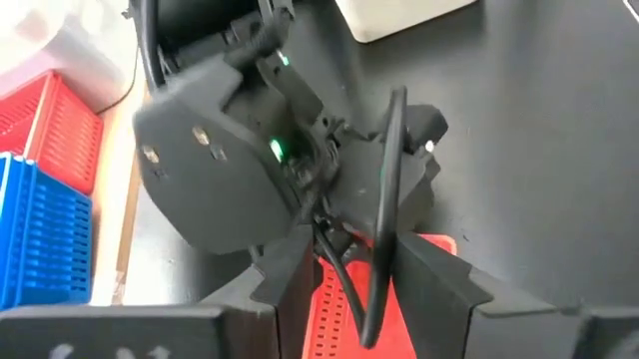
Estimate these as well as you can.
**Distance from the end of the fingers to the red basket at (50,125), please.
1. 47 centimetres
2. 30 centimetres
3. 19 centimetres**
2. 30 centimetres

**To grab the blue basket at (45,209), do I steer left or right?
1. left
2. right**
1. left

**How far should I advance the hand so its fingertips are level with the blue basket at (45,209)?
1. 12 centimetres
2. 6 centimetres**
1. 12 centimetres

